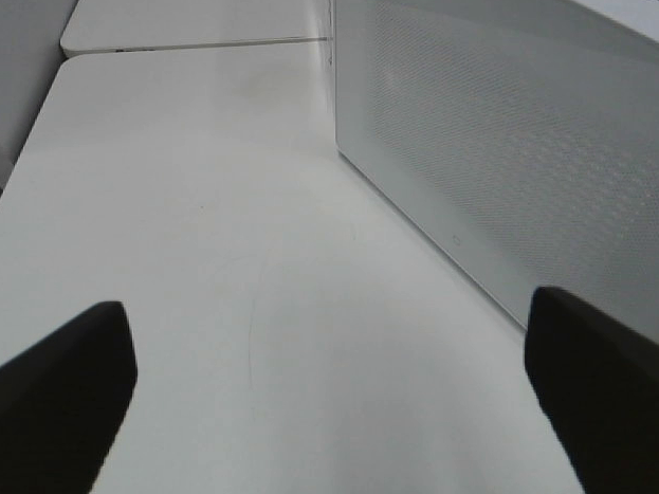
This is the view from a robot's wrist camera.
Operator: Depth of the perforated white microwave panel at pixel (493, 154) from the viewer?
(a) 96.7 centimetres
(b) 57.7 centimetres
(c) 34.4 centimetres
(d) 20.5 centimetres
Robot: c
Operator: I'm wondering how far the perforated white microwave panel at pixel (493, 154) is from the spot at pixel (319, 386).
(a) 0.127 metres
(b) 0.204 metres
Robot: b
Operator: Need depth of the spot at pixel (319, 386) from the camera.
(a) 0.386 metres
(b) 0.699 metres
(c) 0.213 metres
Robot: a
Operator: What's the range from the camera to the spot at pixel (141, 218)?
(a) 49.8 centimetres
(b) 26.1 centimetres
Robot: a
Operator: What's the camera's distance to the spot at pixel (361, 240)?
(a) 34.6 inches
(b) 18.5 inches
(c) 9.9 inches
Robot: b
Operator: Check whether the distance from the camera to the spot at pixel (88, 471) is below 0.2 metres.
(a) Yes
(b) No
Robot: a
